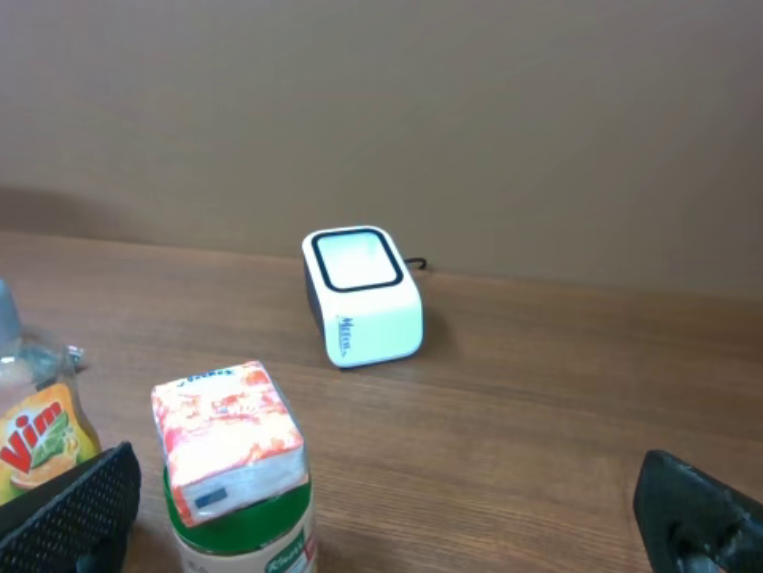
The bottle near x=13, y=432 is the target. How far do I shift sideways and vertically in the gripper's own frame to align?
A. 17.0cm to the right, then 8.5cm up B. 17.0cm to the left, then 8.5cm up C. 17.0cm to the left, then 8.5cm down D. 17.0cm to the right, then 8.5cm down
C

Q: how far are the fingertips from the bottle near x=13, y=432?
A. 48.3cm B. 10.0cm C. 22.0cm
C

